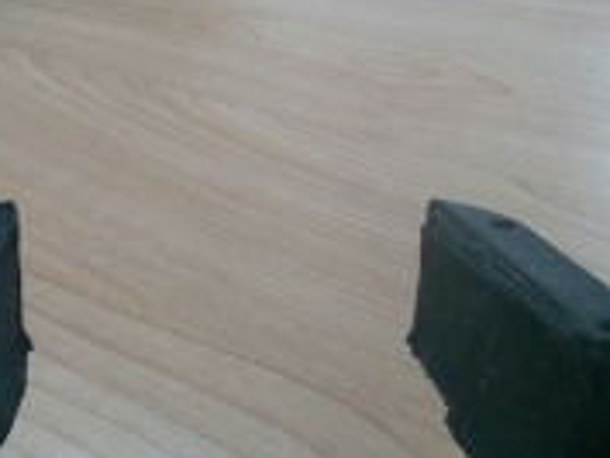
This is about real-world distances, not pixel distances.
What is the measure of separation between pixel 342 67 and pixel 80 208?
121 mm

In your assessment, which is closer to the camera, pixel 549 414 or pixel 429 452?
pixel 549 414

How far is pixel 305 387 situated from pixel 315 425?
0.011m

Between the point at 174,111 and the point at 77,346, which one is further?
the point at 174,111

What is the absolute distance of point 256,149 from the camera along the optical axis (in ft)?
0.845

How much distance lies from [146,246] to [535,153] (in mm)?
128

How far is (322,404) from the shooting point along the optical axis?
0.598ft

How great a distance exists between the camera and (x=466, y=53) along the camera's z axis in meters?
0.304

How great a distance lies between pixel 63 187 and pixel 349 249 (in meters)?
0.097

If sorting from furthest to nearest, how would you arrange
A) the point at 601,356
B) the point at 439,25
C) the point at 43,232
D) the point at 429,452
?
the point at 439,25 > the point at 43,232 > the point at 429,452 > the point at 601,356

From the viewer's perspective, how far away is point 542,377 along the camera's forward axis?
0.265ft

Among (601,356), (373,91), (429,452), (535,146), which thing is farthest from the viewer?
(373,91)

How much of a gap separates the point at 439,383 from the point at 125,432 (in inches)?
3.91

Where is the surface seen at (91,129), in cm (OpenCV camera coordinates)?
(-7.9, -3.7, 26.7)

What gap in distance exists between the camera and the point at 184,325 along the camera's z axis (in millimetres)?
199

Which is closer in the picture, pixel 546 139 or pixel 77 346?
pixel 77 346

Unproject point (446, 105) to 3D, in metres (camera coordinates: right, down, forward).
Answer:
(0.048, -0.044, 0.278)

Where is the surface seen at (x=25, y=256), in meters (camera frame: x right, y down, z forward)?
(-0.085, 0.009, 0.218)

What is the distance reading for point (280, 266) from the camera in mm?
216

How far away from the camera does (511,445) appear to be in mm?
86

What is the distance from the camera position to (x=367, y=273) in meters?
0.215

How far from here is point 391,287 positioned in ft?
0.694

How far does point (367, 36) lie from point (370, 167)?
0.088 metres
